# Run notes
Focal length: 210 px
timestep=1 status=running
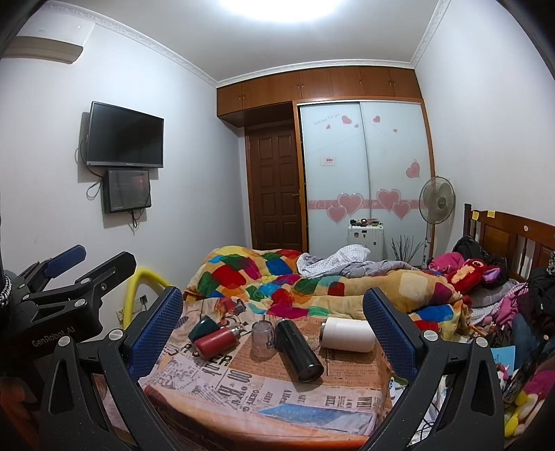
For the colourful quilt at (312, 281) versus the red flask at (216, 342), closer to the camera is the red flask.
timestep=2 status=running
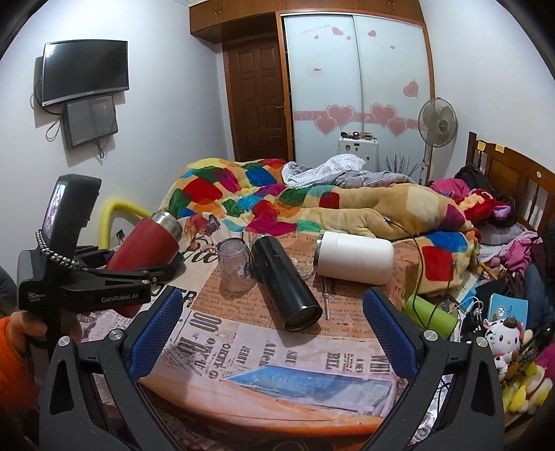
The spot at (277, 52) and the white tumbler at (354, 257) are 290.2 centimetres apart.
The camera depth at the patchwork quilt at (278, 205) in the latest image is 88.1 centimetres.
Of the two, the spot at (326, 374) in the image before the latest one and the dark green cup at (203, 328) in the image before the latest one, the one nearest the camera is the spot at (326, 374) in the image before the latest one.
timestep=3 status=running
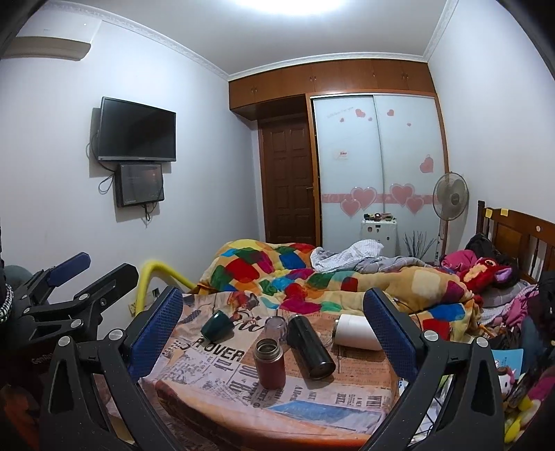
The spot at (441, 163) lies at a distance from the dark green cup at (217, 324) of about 253.6 centimetres.
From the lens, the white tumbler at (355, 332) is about 44.6 centimetres away.
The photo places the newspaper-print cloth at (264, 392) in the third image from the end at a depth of 37.3 centimetres.
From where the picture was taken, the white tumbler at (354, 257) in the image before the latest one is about 33.9 centimetres away.
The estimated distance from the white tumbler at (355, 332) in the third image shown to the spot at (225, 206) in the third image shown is 226.0 centimetres.
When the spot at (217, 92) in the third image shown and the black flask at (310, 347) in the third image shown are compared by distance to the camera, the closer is the black flask at (310, 347) in the third image shown.
